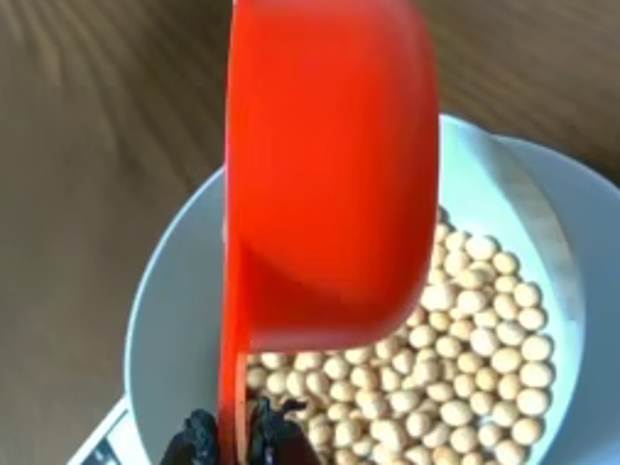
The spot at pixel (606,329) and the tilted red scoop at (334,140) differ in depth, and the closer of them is the tilted red scoop at (334,140).
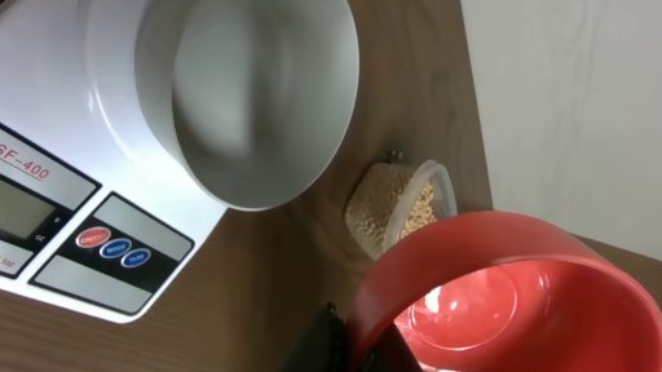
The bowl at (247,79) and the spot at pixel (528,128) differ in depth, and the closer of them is the bowl at (247,79).
